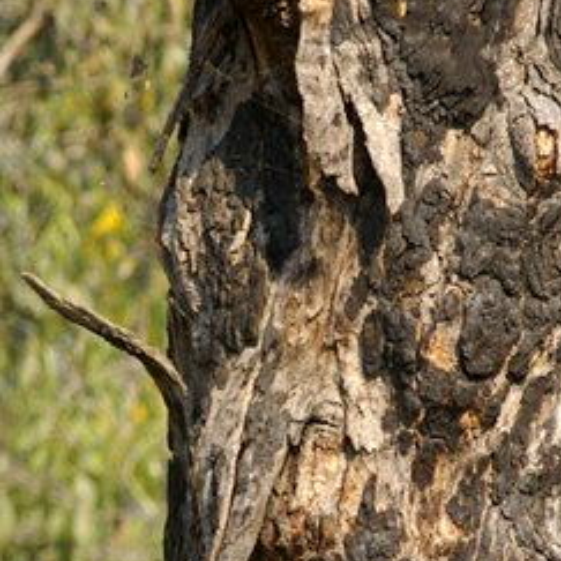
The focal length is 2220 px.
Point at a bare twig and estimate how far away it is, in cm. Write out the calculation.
Pixel: (118, 340)
Edges: (24, 273), (185, 393)
Size in pixels = √((185 - 24)² + (393 - 273)²) = 201 px
Real size ≈ 13.8 cm
Distance from the camera = focal length · real size / size in pixels = 2220 · 13.8 / 201 = 152.4 cm
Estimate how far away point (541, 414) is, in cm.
144.9
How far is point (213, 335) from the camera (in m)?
1.509
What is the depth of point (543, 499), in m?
1.446
